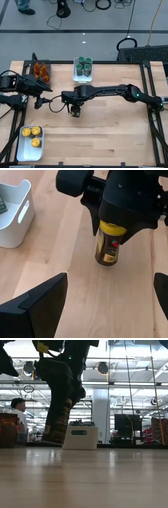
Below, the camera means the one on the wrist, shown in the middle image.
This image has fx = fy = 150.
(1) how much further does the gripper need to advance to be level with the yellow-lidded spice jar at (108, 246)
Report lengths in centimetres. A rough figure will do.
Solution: 16 centimeters.
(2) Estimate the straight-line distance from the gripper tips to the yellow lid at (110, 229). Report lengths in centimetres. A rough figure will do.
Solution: 14 centimeters.
